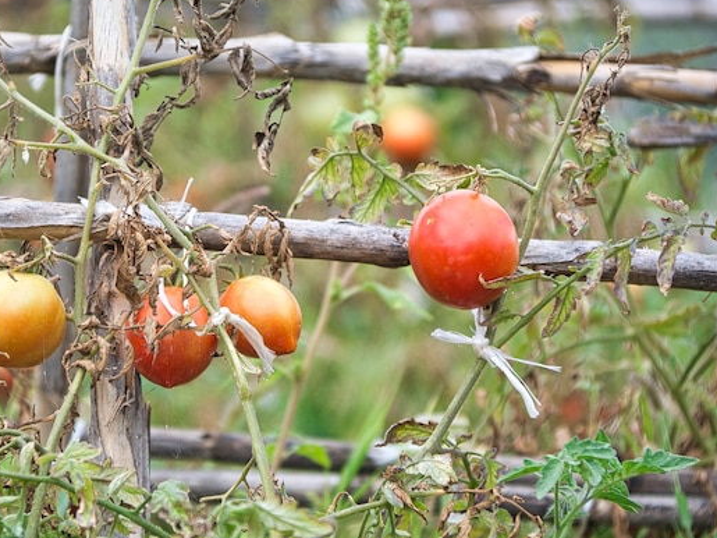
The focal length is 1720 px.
> Would you mind estimating how wide the tomato at (462, 248) is?
A: 39 millimeters B: 15 millimeters C: 64 millimeters D: 24 millimeters
C
> What is the longest measurement of the withered leaf at (668, 258)?
A: 17 millimeters B: 36 millimeters
B
> From where this photo was taken, how far away is the yellow-orange tomato at (17, 318)?
A: 987 millimeters B: 1419 millimeters
A
> Tell me the distance from the viewpoint to the tomato at (462, 248).
A: 987 millimeters B: 525 millimeters C: 1853 millimeters D: 280 millimeters
A
